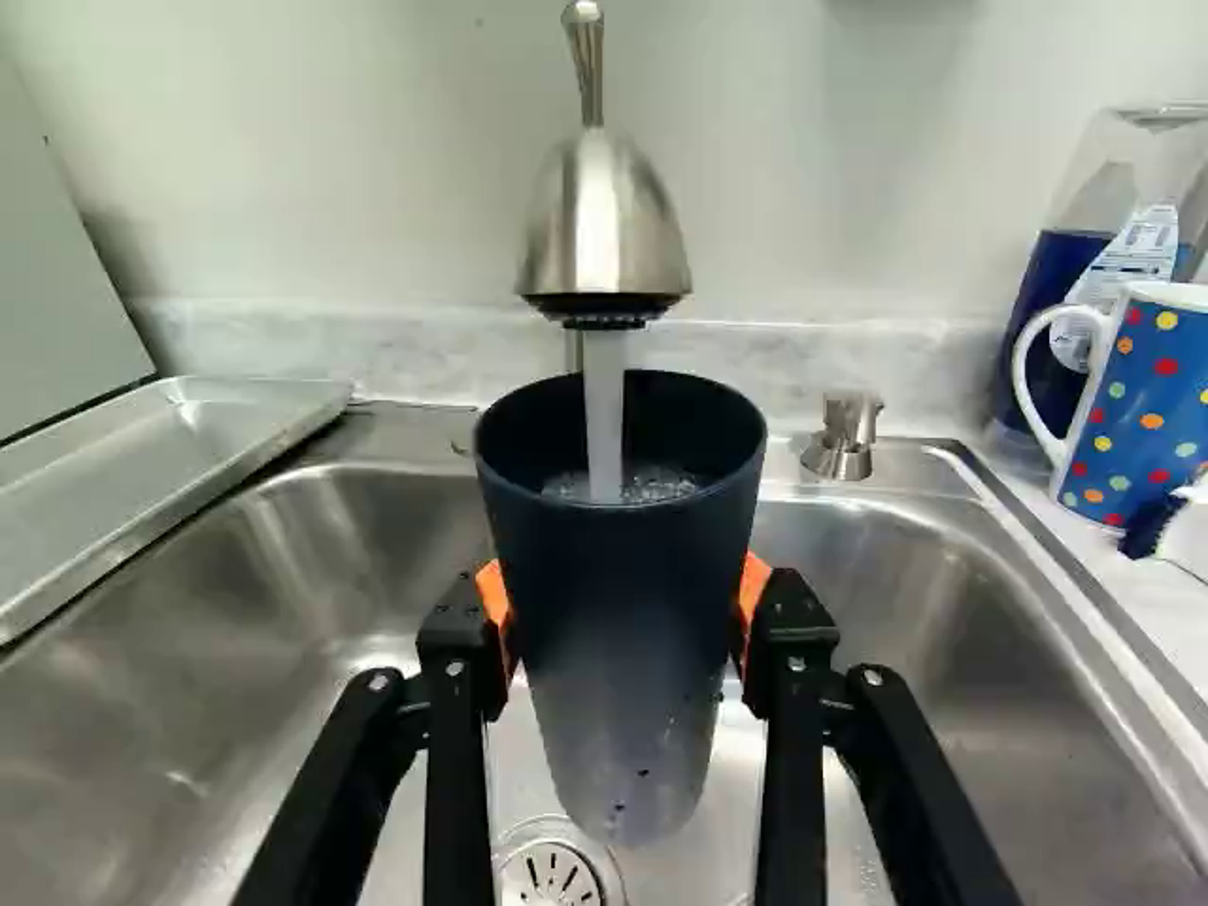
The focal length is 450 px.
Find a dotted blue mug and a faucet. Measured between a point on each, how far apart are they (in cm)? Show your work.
Dotted blue mug: at (1135, 444), depth ≈ 26.3 cm
Faucet: at (837, 452), depth ≈ 35.0 cm
Offset across the image ≈ 14.3 cm
Depth offset = 35.0 - 26.3 = 8.7 cm
Total distance = sqrt(offset across the image^2 + depth offset^2) = sqrt(14.3^2 + 8.7^2) = 16.7 cm
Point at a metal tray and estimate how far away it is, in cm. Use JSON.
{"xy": [119, 472], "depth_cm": 36.7}
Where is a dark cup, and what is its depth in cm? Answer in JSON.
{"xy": [623, 589], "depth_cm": 9.6}
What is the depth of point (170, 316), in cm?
47.3
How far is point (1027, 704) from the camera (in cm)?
23.4
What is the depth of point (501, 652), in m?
0.14
